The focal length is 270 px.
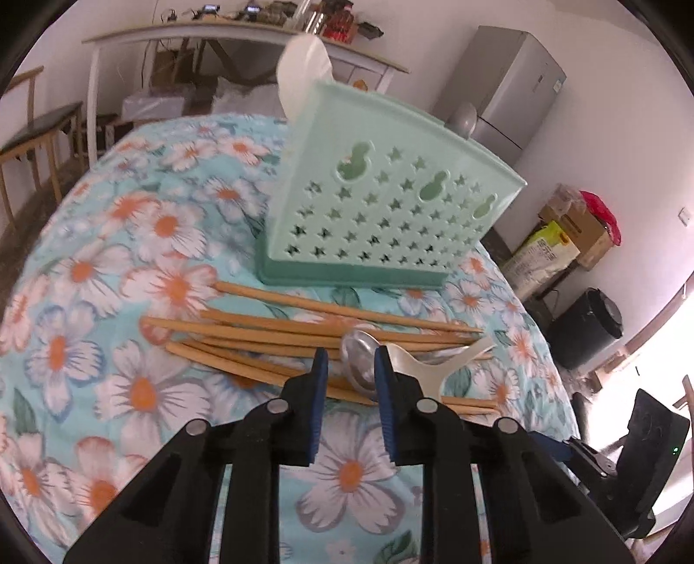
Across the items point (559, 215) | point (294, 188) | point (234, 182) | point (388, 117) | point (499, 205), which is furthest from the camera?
point (559, 215)

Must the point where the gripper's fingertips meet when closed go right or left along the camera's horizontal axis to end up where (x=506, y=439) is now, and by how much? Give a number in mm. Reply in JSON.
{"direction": "right", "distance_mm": 46}

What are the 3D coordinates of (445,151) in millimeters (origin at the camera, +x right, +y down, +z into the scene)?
(59, -84, 136)

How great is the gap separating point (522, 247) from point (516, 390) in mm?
1468

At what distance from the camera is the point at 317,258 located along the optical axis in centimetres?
18.6

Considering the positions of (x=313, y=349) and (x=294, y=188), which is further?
(x=313, y=349)

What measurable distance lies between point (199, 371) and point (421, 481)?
0.462 ft

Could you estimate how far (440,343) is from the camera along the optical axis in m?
0.204

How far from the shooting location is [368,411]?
0.146 m

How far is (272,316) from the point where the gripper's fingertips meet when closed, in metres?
0.055

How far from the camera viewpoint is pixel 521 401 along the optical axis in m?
0.199

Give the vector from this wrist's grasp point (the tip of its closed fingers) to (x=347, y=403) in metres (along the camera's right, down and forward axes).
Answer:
(0.001, 0.029, 0.014)

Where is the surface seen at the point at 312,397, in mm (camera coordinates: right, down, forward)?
(-12, 35, 83)

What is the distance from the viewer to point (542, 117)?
1.336 metres

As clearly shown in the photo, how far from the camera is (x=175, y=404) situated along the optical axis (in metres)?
0.105

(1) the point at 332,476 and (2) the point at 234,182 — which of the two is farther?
(2) the point at 234,182

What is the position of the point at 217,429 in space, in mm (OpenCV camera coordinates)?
(-40, 43, 68)

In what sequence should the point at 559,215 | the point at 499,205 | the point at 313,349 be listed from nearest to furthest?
1. the point at 313,349
2. the point at 499,205
3. the point at 559,215

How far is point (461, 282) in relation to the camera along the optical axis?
28.2cm

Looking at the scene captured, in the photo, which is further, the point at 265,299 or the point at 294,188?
the point at 265,299

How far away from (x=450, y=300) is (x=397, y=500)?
0.194 meters

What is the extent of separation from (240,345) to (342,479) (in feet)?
0.300

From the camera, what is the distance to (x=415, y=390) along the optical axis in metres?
0.089

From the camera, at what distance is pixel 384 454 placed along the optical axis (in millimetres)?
131

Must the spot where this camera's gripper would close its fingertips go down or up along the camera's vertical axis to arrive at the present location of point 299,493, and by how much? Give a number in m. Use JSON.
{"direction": "down", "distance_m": 0.063}

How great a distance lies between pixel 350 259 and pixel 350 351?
8.0 centimetres

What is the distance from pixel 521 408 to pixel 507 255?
6.489ft
